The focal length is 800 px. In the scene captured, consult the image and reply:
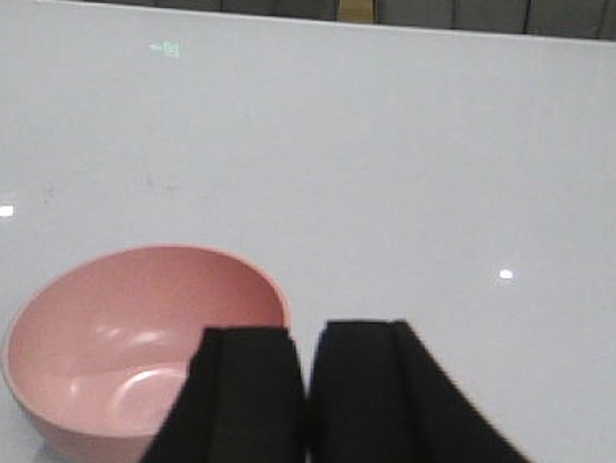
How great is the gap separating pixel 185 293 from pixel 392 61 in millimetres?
447

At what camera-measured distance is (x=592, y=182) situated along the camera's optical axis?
60.8 cm

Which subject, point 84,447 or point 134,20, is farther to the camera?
point 134,20

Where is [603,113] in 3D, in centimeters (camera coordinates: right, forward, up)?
(25.6, 70.1, 10.2)

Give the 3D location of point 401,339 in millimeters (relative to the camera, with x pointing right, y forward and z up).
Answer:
(12, 110, -14)

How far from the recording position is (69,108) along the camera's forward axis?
28.16 inches

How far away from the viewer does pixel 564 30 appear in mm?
1222

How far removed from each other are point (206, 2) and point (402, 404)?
1.377 meters

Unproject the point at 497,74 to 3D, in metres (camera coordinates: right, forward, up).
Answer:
(0.183, 0.774, 0.152)

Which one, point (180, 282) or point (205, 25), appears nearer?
point (180, 282)

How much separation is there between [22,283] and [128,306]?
108 mm

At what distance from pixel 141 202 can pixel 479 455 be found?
52.2cm

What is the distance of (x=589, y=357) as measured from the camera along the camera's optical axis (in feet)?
1.490

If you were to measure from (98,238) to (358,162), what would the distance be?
0.688 ft

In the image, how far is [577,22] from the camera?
1.209 m

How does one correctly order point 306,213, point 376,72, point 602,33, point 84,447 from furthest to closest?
1. point 602,33
2. point 376,72
3. point 306,213
4. point 84,447

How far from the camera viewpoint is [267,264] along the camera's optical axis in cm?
52.3

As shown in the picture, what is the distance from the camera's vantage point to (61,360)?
16.39 inches

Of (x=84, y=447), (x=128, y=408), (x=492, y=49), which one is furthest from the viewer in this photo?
(x=492, y=49)

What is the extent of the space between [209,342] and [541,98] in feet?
2.207

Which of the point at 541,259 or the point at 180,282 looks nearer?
the point at 180,282

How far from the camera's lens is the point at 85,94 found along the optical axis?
29.21 inches

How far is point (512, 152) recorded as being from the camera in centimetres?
64.4
